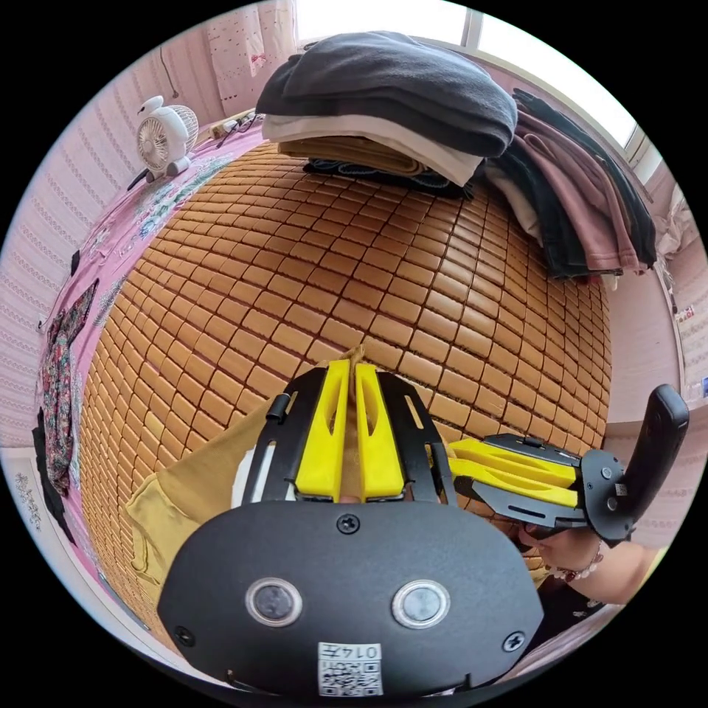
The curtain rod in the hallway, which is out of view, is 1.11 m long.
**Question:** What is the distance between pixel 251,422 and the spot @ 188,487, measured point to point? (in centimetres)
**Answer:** 11.2 cm

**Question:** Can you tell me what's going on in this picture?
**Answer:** A fisheye view shows two black and yellow hand-held grippers over a yellow garment on a brown tiled mat, with piles of folded clothes and a small white fan in a pink room.

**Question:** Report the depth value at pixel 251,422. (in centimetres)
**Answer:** 16.3 cm

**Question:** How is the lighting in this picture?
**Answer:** The scene is well lit, with bright light coming in through the window at the top.

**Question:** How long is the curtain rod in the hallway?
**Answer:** 1.11 m

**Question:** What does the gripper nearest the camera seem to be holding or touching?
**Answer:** A mustard-yellow piece of clothing

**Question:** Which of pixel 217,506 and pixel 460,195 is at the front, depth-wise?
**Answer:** Pixel 217,506

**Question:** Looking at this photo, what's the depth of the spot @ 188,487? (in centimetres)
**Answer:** 14.6 cm

